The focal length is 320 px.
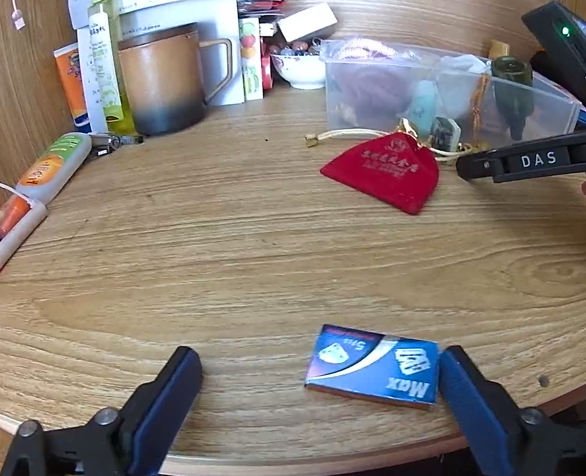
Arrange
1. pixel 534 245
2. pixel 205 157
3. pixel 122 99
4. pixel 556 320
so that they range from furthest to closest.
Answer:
pixel 122 99 → pixel 205 157 → pixel 534 245 → pixel 556 320

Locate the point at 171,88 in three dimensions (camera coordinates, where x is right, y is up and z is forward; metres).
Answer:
(-0.125, 0.153, 0.284)

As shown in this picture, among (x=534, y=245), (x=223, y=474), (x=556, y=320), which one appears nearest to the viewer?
(x=223, y=474)

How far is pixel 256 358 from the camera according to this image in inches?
4.75

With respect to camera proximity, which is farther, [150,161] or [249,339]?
[150,161]

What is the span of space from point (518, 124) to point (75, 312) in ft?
1.22

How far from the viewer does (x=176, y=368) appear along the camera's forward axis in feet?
0.31

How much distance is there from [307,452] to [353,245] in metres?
0.11

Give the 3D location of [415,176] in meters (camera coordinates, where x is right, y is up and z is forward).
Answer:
(0.079, 0.042, 0.195)

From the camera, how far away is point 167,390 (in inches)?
3.27

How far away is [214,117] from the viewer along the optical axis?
341mm

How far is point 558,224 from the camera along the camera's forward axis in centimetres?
17.4

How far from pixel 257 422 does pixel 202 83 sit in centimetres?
33.1

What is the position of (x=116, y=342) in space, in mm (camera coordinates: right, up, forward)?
(-84, -47, 128)

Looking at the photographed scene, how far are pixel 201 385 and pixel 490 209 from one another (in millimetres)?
203

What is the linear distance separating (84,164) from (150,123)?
8.6cm

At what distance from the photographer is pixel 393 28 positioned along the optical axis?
409 millimetres

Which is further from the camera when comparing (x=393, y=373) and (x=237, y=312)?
(x=237, y=312)

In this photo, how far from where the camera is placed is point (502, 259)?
0.500 ft

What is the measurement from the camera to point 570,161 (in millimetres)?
114

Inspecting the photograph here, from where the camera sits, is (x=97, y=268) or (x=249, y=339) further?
(x=97, y=268)

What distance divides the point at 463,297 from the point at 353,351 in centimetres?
6.6

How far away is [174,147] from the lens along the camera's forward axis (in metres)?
0.29
